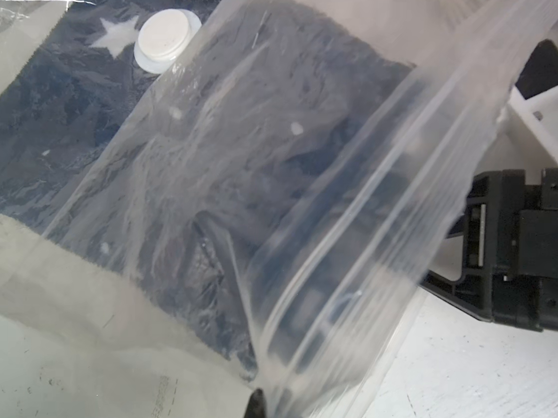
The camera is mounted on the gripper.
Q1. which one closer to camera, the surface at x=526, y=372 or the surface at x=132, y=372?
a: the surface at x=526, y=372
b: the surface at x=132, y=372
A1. a

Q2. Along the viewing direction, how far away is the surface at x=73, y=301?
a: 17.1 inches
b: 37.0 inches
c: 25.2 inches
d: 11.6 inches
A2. d

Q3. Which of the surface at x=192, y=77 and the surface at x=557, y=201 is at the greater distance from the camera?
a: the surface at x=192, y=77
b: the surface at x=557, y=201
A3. a

